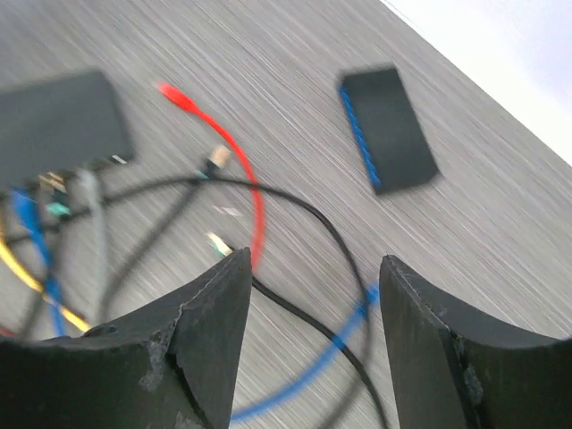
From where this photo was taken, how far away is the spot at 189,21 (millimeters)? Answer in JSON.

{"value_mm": 455}

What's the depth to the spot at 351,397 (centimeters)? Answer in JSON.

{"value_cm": 33.6}

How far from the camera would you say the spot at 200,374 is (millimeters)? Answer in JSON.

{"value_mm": 89}

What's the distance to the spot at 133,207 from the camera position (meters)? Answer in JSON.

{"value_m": 0.381}

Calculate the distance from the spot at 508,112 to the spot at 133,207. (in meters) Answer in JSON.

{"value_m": 0.433}

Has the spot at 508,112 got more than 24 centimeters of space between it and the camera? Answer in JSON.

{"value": true}

